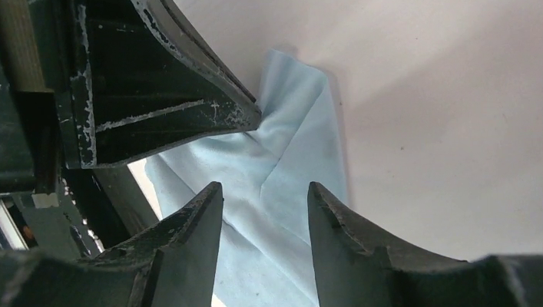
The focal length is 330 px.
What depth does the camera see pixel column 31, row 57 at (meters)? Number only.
0.076
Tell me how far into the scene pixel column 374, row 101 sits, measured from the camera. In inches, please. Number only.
6.5
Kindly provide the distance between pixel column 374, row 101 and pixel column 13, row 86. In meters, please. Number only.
0.144
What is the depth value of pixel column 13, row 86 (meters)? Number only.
0.080
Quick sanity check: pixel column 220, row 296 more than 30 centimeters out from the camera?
nope
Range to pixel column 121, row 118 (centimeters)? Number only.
11.9
